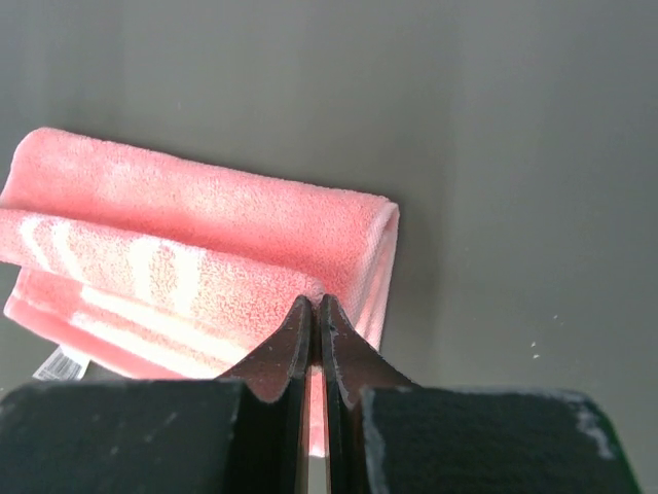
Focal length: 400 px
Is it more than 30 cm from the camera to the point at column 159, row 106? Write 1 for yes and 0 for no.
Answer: 0
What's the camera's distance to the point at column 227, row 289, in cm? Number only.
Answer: 17.1
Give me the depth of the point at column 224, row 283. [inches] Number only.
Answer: 6.8
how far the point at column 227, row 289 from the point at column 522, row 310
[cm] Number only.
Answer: 12.9
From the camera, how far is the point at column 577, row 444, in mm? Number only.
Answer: 31
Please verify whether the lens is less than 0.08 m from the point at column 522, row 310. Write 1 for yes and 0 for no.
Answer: 0
